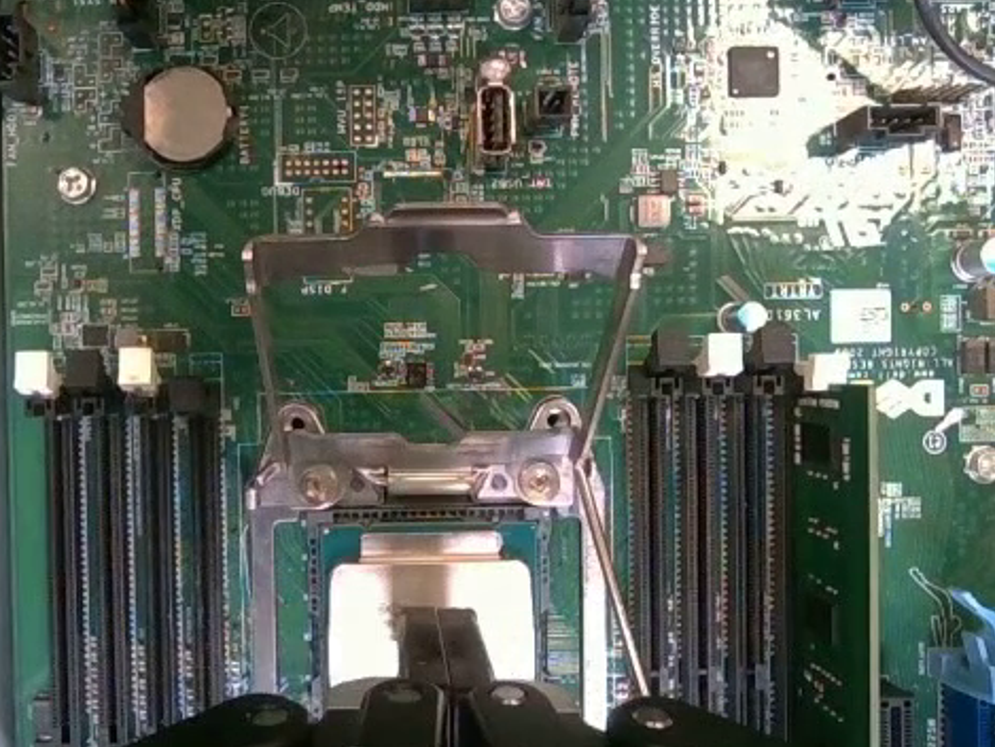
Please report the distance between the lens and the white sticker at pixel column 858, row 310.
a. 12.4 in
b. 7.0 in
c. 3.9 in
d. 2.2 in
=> b.
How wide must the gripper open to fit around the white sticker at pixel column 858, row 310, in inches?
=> 0.5 in
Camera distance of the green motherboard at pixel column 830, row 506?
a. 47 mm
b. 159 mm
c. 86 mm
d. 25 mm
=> b.
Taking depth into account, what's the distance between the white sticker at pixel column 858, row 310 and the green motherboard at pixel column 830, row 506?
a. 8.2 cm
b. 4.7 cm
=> b.
